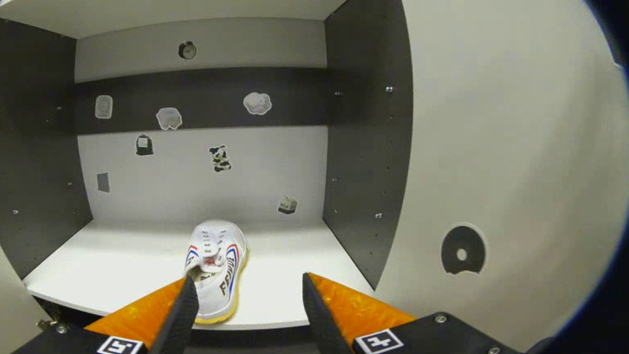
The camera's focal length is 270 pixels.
Input: Estimate the camera's range to the shoe cabinet at [365, 126].
[A] 282.3 centimeters
[B] 33.2 centimeters
[C] 67.8 centimeters
[D] 138.4 centimeters
Output: B
Input: Estimate the camera's range to the back panel at [210, 174].
[A] 72.7 centimeters
[B] 45.6 centimeters
[C] 28.6 centimeters
Output: B
Input: Estimate the camera's range to the spot at [231, 78].
[A] 21.5 centimeters
[B] 11.2 centimeters
[C] 41.0 centimeters
[D] 78.2 centimeters
Output: C
Input: Estimate the camera's range to the spot at [384, 0].
[A] 21.0 centimeters
[B] 40.2 centimeters
Output: A
Input: Estimate the camera's range to the spot at [51, 63].
[A] 47.6 centimeters
[B] 4.9 centimeters
[C] 10.5 centimeters
[D] 22.3 centimeters
Output: D
Input: Estimate the camera's range to the spot at [425, 53].
[A] 16.9 centimeters
[B] 37.0 centimeters
Output: A
Input: Along the camera's viewing axis, how much farther is the spot at [75, 196] than the spot at [29, 142]?
[A] 28.3 centimeters
[B] 59.2 centimeters
[C] 13.5 centimeters
Output: C
